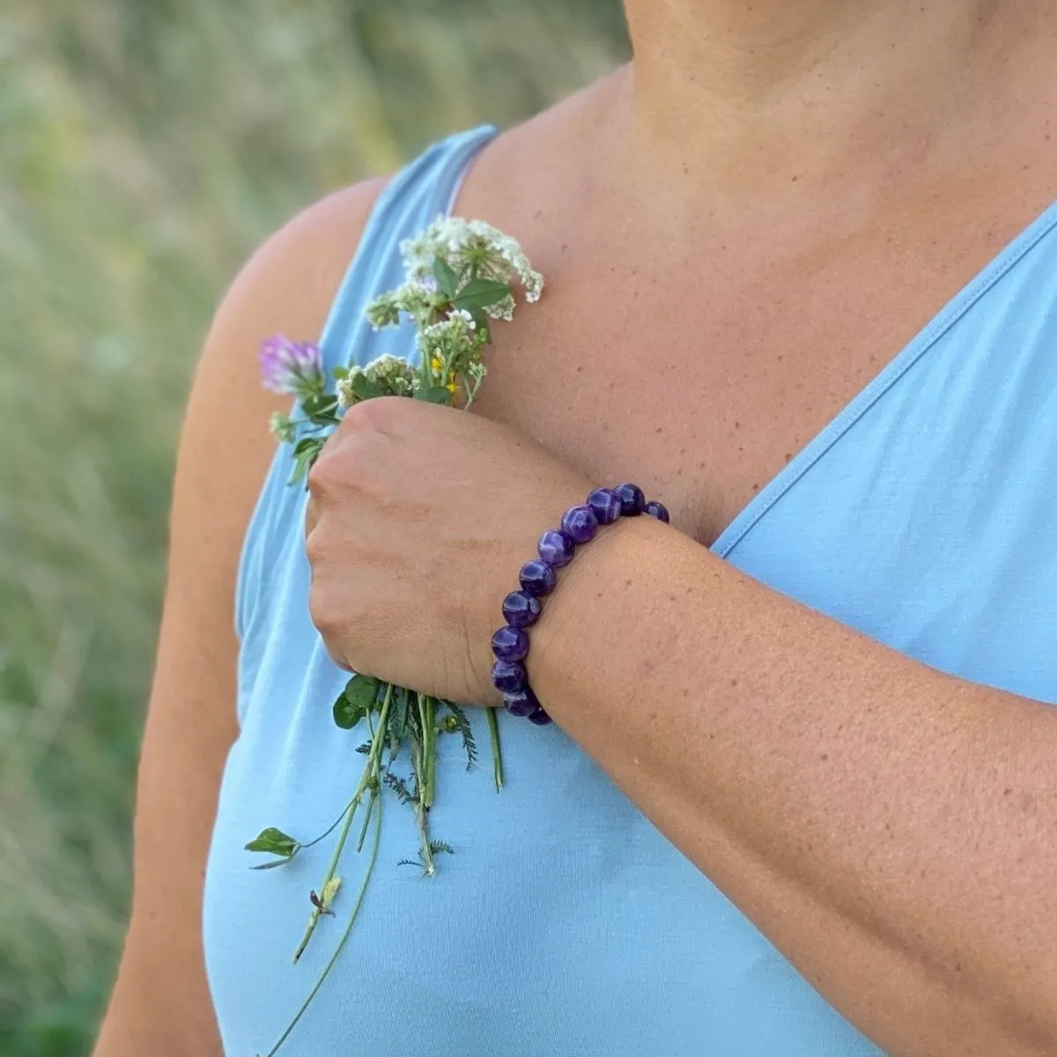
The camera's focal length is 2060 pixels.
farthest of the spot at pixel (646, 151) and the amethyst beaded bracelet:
the spot at pixel (646, 151)
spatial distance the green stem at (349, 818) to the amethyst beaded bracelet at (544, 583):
10.0 centimetres
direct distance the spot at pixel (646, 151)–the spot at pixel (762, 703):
24.5 centimetres
